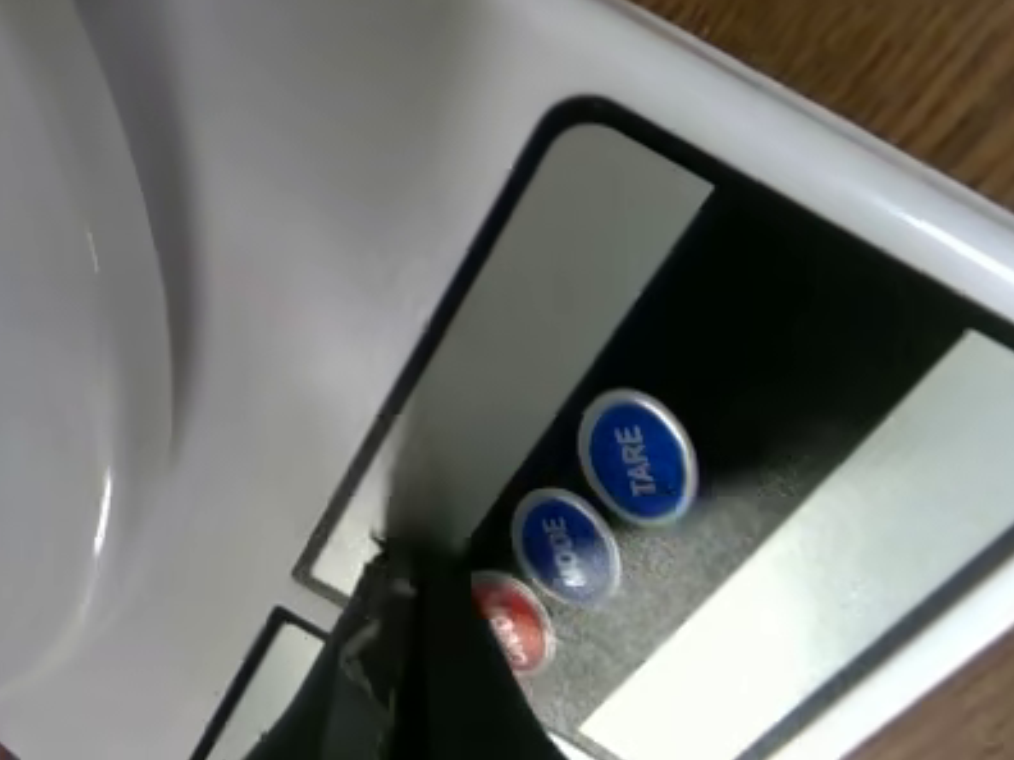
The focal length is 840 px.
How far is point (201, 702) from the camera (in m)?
0.119
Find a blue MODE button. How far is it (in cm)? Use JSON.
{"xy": [556, 546], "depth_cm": 8.9}
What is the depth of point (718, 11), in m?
0.083
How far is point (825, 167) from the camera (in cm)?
6.7
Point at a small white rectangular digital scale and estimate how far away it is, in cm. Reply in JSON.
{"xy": [841, 177], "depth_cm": 6.7}
